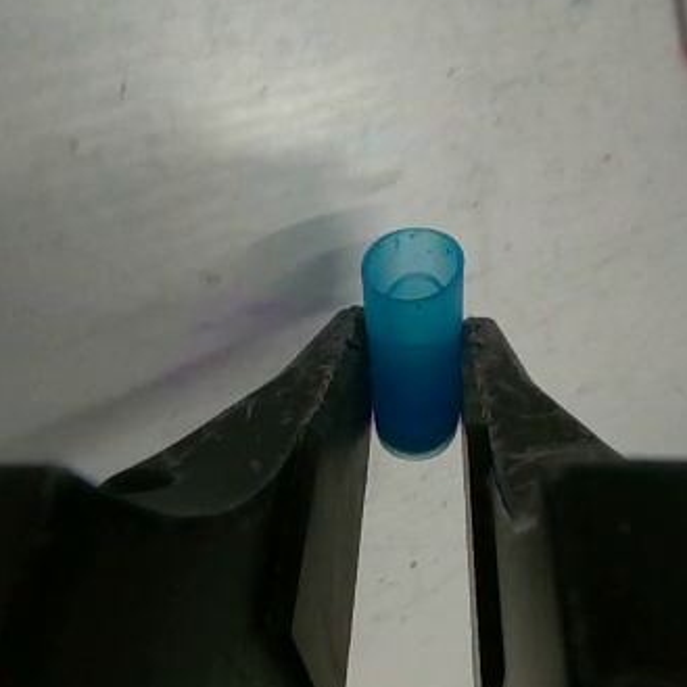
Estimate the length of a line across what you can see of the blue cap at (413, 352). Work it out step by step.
Physical span ≈ 3.7 cm
Edges: (413, 228), (413, 458)
Apparent span = 458 − 228 = 230 px
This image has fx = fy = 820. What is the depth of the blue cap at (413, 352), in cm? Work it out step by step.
Depth = focal length × physical span / apparent span = 820 × 3.7 / 230 = 13.2 cm
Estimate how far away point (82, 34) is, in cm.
12.5
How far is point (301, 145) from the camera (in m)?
0.151
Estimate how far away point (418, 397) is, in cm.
13.0
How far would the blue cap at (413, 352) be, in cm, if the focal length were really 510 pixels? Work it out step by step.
Depth = focal length × physical span / apparent span = 510 × 3.7 / 230 = 8.2 cm
